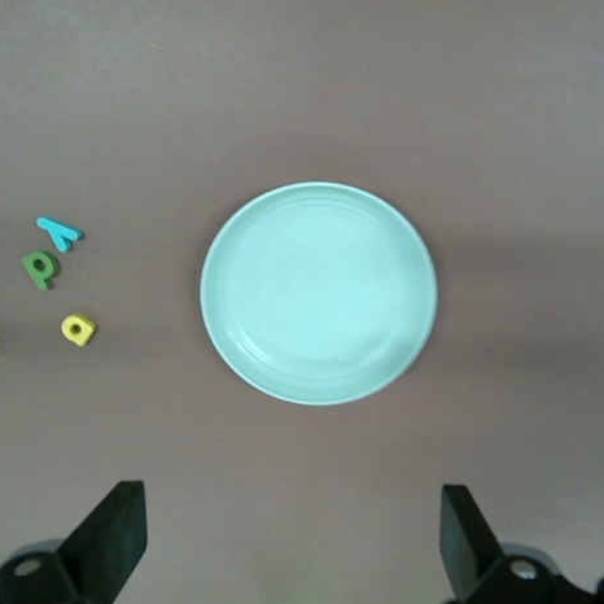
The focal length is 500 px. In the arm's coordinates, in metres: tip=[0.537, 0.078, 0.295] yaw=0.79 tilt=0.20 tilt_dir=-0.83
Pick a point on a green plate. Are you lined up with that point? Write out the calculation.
Green plate: at (318, 293)
Spot straight below the gripper: (317, 278)
Gap right in the image ≈ 0.000 m
Gap up in the image ≈ -0.014 m
Image right, in the arm's axes = (cos(yaw), sin(yaw)) = (cos(0.79), sin(0.79)) = (0.704, 0.710)
Image up, in the arm's axes = (-sin(yaw), cos(yaw)) = (-0.710, 0.704)
Move = gap right · image right + gap up · image up = 0.000 · (0.704, 0.710) + (-0.014) · (-0.710, 0.704) = (0.010, -0.010) m
Goal = tip + move = (0.537, 0.078) + (0.010, -0.010) = (0.547, 0.068) m
Distance to move = √(0.010² + (-0.010)²) = 0.014 m
Lined up (within 0.02 m)? 0.014 < 0.02, so yes
